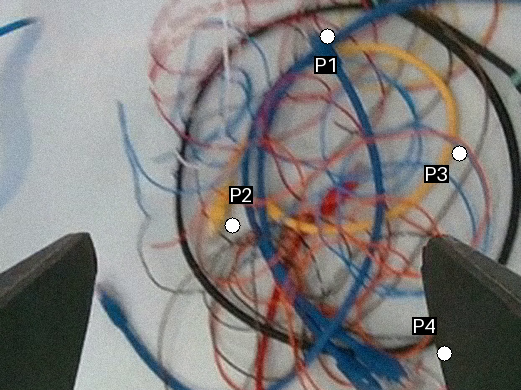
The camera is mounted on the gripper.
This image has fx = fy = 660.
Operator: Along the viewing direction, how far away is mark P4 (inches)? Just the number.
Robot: 5.2
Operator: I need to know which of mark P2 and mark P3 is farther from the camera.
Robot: mark P2
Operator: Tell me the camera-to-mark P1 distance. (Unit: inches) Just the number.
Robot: 18.4
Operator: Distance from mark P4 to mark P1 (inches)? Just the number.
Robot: 14.4
